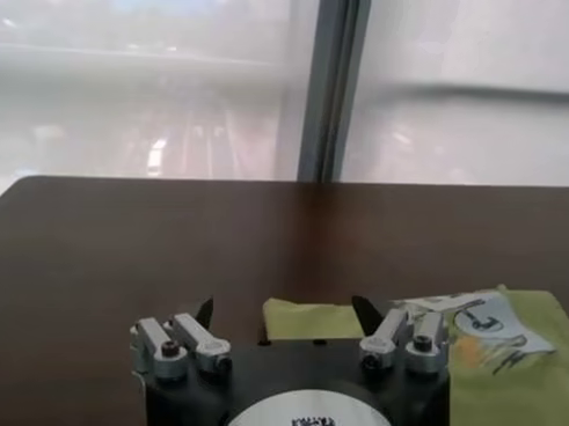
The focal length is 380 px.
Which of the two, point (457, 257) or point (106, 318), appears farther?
point (457, 257)

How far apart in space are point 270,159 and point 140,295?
46.4 centimetres

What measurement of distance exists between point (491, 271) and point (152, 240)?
42.3 cm

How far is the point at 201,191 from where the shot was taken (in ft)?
1.921

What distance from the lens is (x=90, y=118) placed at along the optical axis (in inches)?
26.91

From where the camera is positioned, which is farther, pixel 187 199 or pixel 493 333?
pixel 187 199

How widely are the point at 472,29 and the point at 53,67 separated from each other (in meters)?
0.765

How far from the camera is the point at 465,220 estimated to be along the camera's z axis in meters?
0.584

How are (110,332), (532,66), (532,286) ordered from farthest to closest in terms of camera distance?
(532,66)
(532,286)
(110,332)

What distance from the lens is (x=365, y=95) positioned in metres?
0.761

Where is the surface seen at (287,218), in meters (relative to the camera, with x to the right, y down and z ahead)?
(0.004, 0.007, 0.542)

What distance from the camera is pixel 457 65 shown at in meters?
0.763

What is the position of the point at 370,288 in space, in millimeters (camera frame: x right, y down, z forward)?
(95, 85, 429)

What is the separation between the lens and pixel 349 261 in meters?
0.470

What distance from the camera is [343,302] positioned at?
1.336ft

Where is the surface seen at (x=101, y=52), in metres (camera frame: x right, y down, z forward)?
(-0.314, -0.275, 0.639)

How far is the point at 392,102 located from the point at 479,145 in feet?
0.785

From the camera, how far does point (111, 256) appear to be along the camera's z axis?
43.2cm

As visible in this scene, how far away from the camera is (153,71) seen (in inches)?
26.33

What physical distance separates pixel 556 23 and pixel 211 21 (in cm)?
66.2

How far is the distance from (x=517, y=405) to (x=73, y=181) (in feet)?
2.026

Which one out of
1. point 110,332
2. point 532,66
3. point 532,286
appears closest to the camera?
point 110,332
